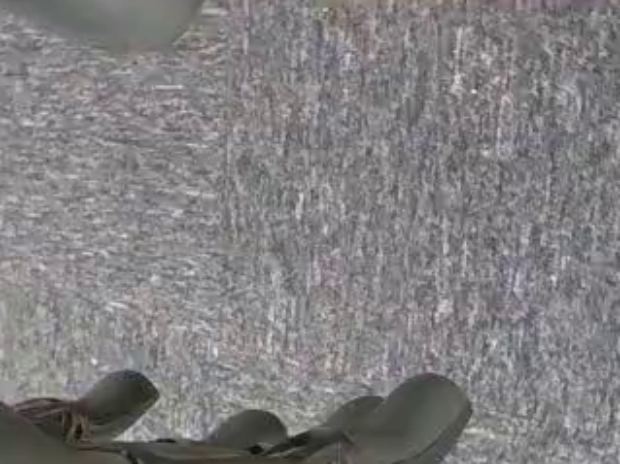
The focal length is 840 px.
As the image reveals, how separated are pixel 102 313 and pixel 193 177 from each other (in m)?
0.19

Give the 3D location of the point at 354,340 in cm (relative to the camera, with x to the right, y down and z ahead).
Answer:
(3.5, 9.0, 68.9)

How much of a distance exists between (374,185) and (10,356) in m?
0.51

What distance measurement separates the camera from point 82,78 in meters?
0.83

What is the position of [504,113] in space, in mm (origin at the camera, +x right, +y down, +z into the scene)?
(132, -80, 608)

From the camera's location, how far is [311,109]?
27.13 inches

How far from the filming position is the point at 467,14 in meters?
0.62

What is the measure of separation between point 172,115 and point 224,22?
9.7 cm

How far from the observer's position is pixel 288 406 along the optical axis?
73.1 centimetres

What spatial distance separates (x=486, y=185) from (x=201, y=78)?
0.28m

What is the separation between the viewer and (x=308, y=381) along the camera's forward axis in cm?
71.9

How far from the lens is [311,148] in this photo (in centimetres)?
69.4

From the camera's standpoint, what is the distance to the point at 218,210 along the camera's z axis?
0.75 metres

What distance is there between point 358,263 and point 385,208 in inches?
1.96

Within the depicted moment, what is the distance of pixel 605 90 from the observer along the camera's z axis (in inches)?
22.46

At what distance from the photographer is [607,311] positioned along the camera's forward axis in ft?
1.91

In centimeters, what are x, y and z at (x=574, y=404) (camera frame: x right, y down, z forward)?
(18.4, 12.3, 59.9)

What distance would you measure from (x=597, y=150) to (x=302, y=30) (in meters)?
0.25
